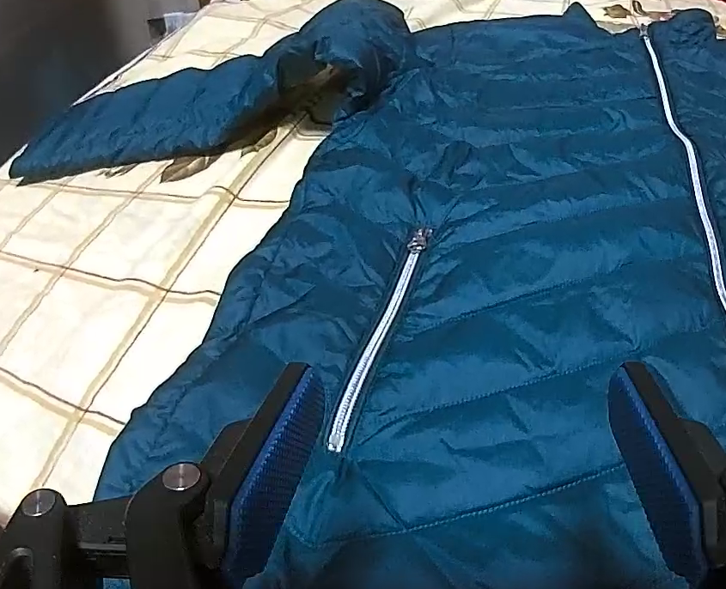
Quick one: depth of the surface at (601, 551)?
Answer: 0.156 metres
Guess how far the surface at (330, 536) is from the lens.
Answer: 0.182 metres
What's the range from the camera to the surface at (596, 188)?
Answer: 0.300 metres
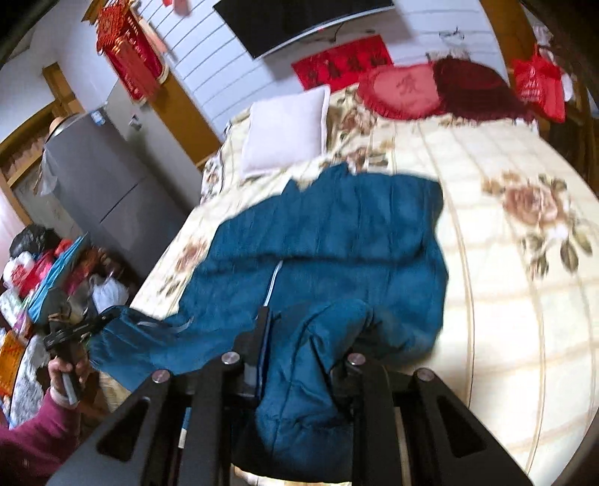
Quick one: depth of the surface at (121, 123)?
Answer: 1.333 metres
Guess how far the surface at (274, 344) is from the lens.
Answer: 0.099 metres
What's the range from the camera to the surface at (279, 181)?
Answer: 0.779 metres
